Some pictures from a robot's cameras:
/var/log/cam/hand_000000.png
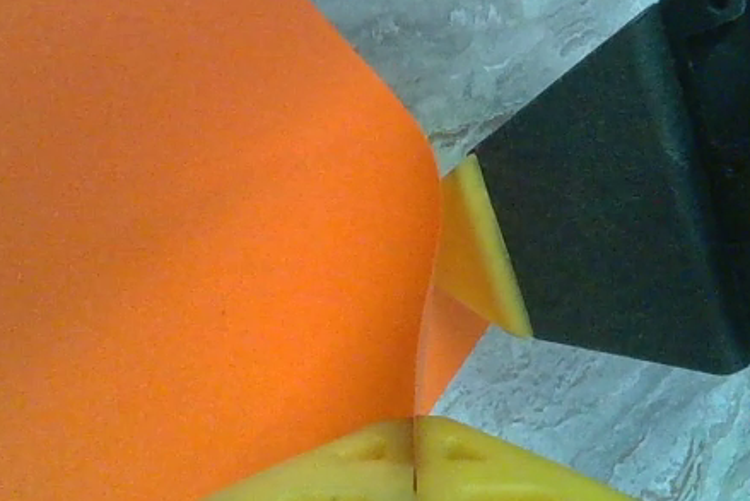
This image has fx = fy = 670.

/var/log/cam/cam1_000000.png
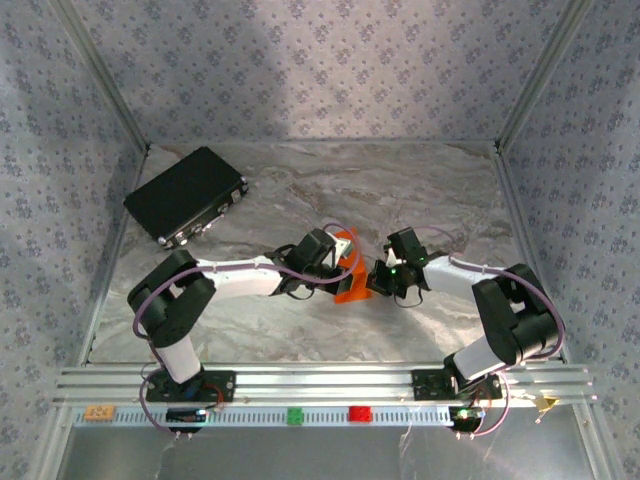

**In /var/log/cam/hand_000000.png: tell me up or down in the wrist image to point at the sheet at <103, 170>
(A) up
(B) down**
A

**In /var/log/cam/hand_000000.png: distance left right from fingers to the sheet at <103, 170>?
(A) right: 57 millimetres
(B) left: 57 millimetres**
B

